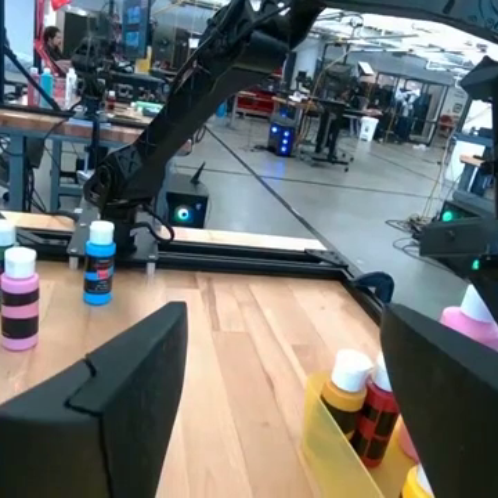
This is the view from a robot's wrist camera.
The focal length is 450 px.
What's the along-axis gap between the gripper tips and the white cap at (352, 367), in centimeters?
19.2 cm

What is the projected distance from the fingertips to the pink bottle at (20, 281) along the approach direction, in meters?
0.284 m

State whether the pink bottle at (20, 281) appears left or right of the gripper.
left

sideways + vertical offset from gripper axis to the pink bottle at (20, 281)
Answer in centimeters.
22.3 cm to the left; 12.3 cm down

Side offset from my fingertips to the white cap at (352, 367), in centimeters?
6.9 cm to the right

